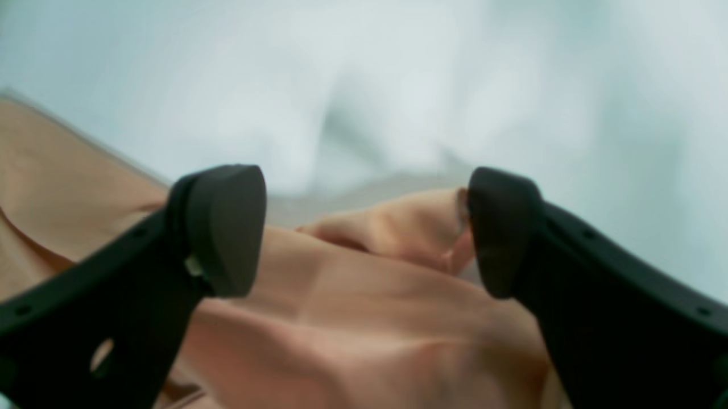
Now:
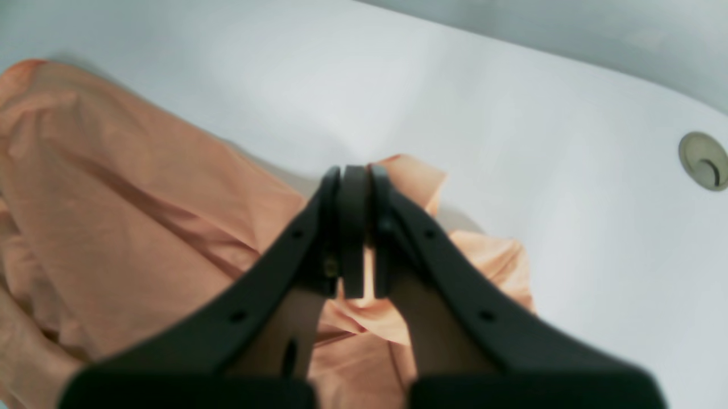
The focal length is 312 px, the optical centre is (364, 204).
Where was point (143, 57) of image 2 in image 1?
out of view
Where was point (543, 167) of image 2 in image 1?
out of view
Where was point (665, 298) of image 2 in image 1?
out of view
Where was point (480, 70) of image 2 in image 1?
out of view
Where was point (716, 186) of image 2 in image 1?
out of view
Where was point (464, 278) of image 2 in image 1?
on the gripper
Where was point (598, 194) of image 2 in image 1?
out of view
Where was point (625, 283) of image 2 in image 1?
out of view
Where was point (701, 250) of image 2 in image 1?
out of view
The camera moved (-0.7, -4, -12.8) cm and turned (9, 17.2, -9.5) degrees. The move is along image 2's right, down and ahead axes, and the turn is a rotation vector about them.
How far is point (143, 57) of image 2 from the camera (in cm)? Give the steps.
Same point in image 1: out of view, so can't triangulate
Depth by eye ≈ 36.4 cm
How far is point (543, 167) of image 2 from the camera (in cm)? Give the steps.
Same point in image 1: out of view, so can't triangulate
Depth by eye ≈ 31.0 cm
